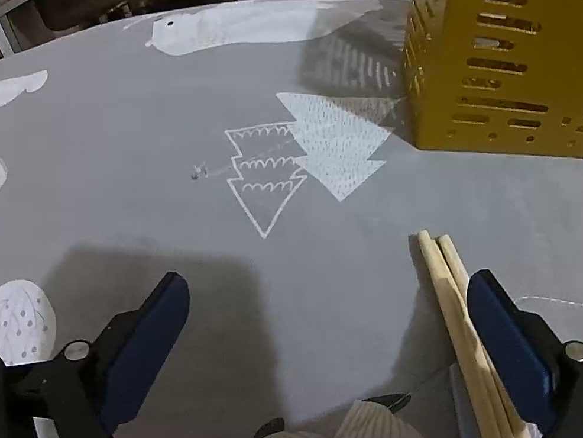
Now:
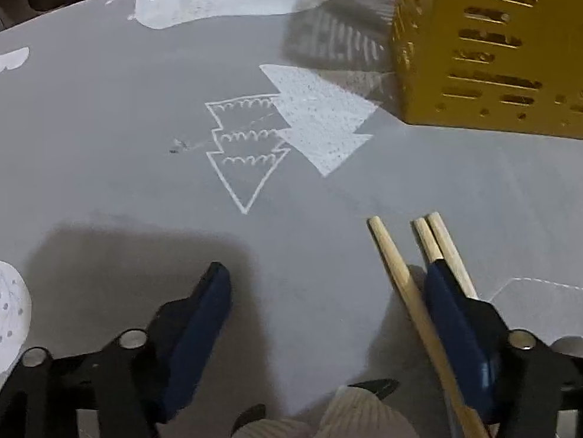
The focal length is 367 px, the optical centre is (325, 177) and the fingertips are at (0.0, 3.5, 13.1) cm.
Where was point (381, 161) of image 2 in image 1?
[393, 186]
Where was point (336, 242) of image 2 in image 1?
[351, 265]
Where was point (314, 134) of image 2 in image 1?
[330, 161]
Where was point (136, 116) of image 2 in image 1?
[156, 142]
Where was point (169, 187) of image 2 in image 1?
[190, 212]
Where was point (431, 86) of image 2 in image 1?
[441, 112]
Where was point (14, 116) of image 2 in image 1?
[34, 138]
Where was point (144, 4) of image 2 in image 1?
[161, 30]
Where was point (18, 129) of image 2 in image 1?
[38, 151]
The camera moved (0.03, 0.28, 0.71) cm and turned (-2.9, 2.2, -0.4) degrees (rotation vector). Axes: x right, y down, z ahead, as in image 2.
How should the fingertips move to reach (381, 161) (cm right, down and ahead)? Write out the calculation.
In image 1: (393, 186)
Lens distortion: small
With the camera's turn undone = (393, 186) rotated by (2.9, -2.2, 0.4) degrees = (379, 168)
Parallax in y = 168 - 161 = 7 px, too small to triangulate
Depth ≈ 15.6 cm
Right of the camera = (x - centre x) × depth / focal length = (381 - 325) × 15.6 / 367 = 2.4 cm
Down from the camera = (y - centre y) × depth / focal length = (161 - 177) × 15.6 / 367 = -0.7 cm
Offset = (right, down, depth) - fingertips = (2.4, -0.7, 15.6) - (0.0, 3.5, 13.1) = (2.4, -4.2, 2.5) cm
Is that point where the fingertips would close? no
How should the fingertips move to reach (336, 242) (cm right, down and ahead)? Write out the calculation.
In image 1: (351, 265)
Lens distortion: small
With the camera's turn undone = (351, 265) rotated by (2.9, -2.2, 0.4) degrees = (336, 246)
Parallax in y = 246 - 242 = 4 px, too small to triangulate
Depth ≈ 13.2 cm
Right of the camera = (x - centre x) × depth / focal length = (336 - 325) × 13.2 / 367 = 0.4 cm
Down from the camera = (y - centre y) × depth / focal length = (242 - 177) × 13.2 / 367 = 2.3 cm
Offset = (right, down, depth) - fingertips = (0.4, 2.3, 13.2) - (0.0, 3.5, 13.1) = (0.4, -1.2, 0.1) cm
Is that point where the fingertips would close? maybe
